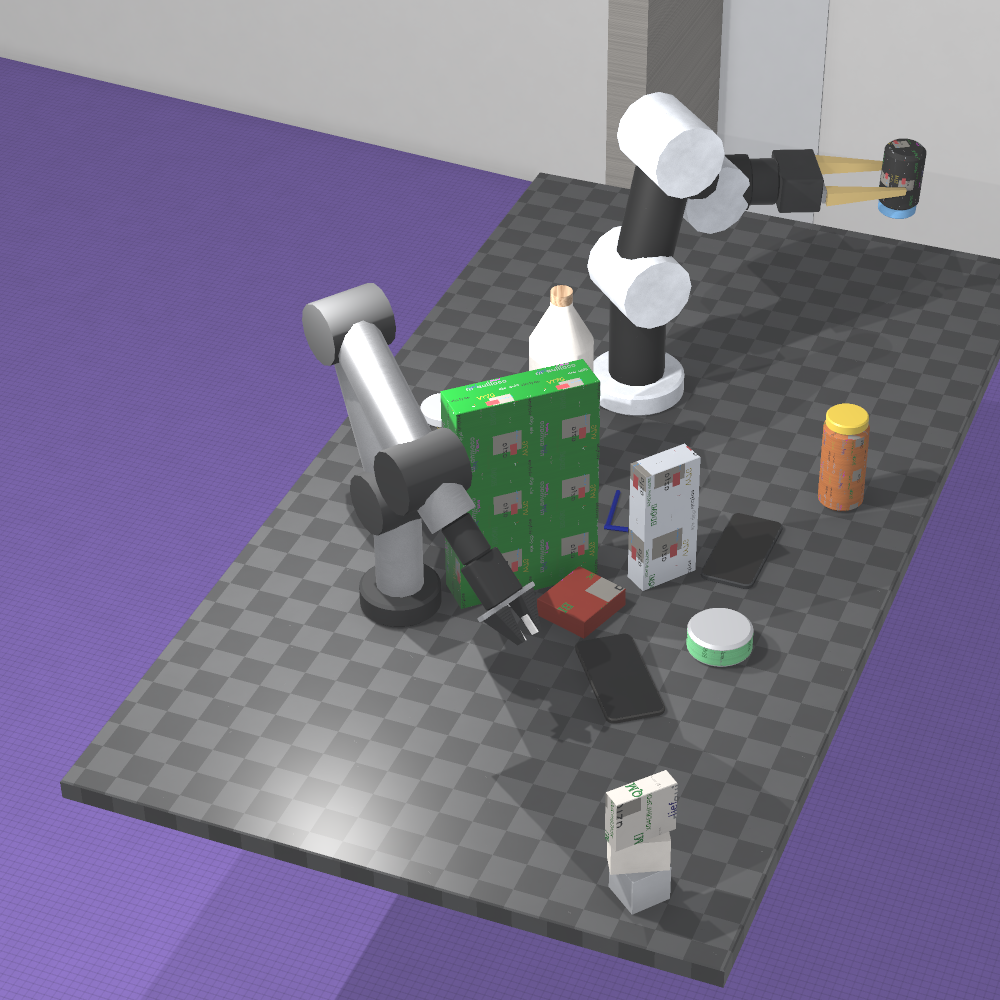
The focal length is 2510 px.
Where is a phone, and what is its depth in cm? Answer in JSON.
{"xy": [741, 551], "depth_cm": 339.5}
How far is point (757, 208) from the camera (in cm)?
570.2
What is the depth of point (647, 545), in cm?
329.8
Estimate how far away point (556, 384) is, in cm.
318.0
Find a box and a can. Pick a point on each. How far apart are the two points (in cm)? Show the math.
Box: at (581, 602), depth ≈ 327.9 cm
Can: at (720, 637), depth ≈ 320.9 cm
Difference across the image ≈ 18.0 cm
Depth difference = 327.9 − 320.9 = 7.0 cm
Total distance = √(difference across the image² + depth difference²) = √(18.0² + 7.0²) = 19.3 cm
